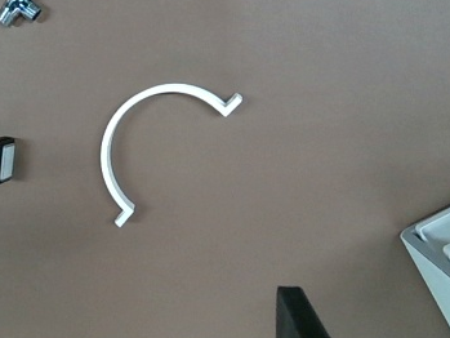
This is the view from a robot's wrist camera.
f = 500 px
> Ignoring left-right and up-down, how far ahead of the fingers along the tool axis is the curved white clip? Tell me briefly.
Something like 39.4 cm.
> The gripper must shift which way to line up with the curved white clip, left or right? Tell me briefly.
Hmm, right.
